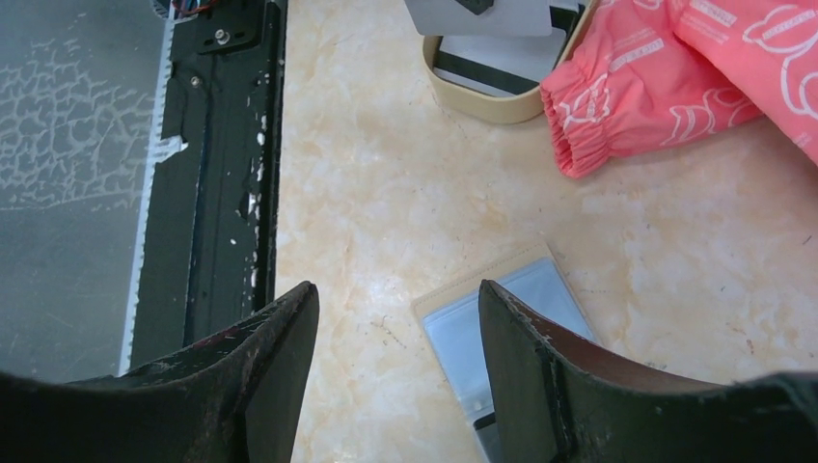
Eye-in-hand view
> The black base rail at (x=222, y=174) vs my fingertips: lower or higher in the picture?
The black base rail at (x=222, y=174) is higher in the picture.
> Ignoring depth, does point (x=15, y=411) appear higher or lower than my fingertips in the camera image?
In the camera image, point (x=15, y=411) appears lower than the fingertips.
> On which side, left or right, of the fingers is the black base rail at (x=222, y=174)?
Easy: left.
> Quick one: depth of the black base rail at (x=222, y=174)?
Close to 37.4 centimetres.
